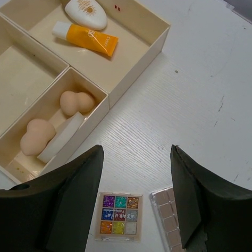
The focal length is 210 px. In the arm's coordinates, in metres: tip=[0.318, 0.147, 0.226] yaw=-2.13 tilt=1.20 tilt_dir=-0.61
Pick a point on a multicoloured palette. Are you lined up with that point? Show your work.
Multicoloured palette: pixel (119, 215)
Where the gripper would land if lowered straight down: (125, 175)
Error right in the image ≈ -0.008 m
Error up in the image ≈ -0.062 m
Image right, in the arm's axes = (cos(yaw), sin(yaw)) = (cos(-2.13), sin(-2.13)) = (-0.531, -0.848)
Image up, in the arm's axes = (-sin(yaw), cos(yaw)) = (0.848, -0.531)
Move = error right × image right + error up × image up = -0.008 × (-0.531, -0.848) + (-0.062) × (0.848, -0.531) = (-0.048, 0.040) m
Goal = tip + move = (0.318, 0.147) + (-0.048, 0.040) = (0.270, 0.187) m
Length of the move = √((-0.048)² + 0.040²) = 0.062 m
Lined up (within 0.02 m)? 0.062 ≥ 0.02, so no
